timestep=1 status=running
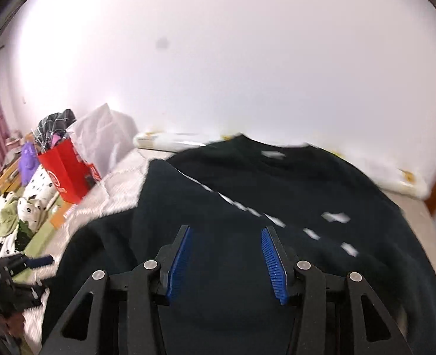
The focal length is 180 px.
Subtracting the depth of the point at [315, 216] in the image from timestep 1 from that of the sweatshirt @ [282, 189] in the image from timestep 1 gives 5.8 cm.
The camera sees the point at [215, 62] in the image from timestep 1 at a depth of 36.1 cm.
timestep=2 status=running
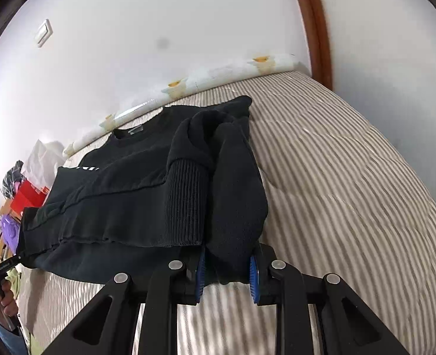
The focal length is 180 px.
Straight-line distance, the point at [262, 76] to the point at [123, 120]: 44.2 cm.
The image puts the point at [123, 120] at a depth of 50.6 cm.
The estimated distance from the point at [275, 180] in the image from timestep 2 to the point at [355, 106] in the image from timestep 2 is 40.7 cm.
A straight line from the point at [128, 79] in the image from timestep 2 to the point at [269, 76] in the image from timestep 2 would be 42.0 cm long.
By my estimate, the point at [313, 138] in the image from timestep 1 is 38.7 cm from the camera.
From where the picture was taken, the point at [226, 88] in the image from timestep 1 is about 39.4 cm away.
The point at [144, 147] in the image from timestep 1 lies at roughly 53.7 cm from the camera.
